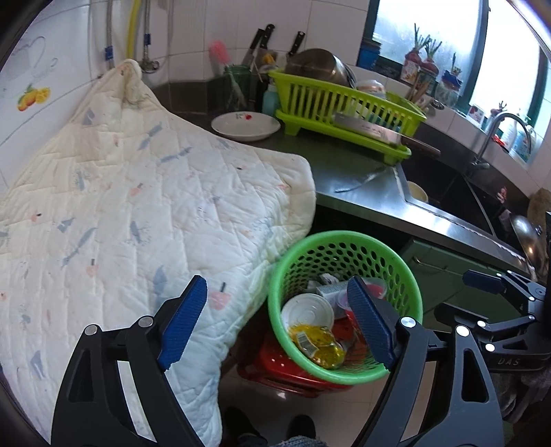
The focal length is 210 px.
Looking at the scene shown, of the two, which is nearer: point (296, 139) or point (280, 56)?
point (296, 139)

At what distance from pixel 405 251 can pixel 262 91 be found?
0.67m

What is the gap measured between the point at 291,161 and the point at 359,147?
0.29 meters

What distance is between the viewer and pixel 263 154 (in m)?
0.45

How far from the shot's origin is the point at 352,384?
208 millimetres

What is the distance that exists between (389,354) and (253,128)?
0.60m

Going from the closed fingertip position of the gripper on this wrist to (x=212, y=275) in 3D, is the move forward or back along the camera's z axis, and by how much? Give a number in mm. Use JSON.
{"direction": "forward", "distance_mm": 128}

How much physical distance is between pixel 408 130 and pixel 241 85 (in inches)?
21.88

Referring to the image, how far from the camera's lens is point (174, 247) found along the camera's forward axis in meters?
0.28

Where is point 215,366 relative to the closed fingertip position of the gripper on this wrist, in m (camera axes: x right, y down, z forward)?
(-0.075, 0.141, 0.078)

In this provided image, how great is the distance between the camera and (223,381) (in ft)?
2.32

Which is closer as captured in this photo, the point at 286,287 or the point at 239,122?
the point at 286,287

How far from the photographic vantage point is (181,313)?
3.33 inches

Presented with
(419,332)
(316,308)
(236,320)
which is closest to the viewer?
(419,332)

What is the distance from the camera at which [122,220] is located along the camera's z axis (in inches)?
11.53

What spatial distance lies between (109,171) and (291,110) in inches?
18.82

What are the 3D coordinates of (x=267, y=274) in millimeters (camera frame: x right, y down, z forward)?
(-17, 89, 357)

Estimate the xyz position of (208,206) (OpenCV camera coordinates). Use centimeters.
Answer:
(-11.1, -2.6, 33.4)

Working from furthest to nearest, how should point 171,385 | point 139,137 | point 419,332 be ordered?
point 139,137, point 171,385, point 419,332

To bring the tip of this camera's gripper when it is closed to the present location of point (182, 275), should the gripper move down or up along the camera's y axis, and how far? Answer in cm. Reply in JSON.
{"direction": "down", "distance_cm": 3.5}

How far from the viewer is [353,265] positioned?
42.3 cm

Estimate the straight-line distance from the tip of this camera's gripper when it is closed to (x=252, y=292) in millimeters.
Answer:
188

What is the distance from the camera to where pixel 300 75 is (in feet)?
1.48

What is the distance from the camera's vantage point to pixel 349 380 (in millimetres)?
211

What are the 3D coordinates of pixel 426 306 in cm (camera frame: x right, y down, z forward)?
(54.6, 30.7, 59.0)

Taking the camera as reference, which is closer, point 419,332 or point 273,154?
point 419,332

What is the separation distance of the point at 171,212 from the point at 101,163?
10.03 inches
